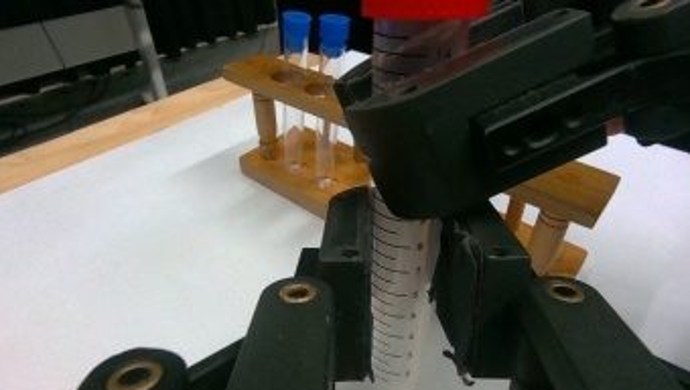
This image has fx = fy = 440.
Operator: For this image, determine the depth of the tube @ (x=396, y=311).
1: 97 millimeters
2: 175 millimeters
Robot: 1: 97 millimeters
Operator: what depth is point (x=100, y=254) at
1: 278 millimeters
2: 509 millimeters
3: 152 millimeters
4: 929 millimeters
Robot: 1: 278 millimeters
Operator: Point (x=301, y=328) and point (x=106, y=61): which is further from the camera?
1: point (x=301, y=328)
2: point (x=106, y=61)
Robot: 2: point (x=106, y=61)
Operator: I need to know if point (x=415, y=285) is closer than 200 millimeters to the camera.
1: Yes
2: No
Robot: 1: Yes
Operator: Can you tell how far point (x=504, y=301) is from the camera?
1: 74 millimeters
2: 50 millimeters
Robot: 1: 74 millimeters
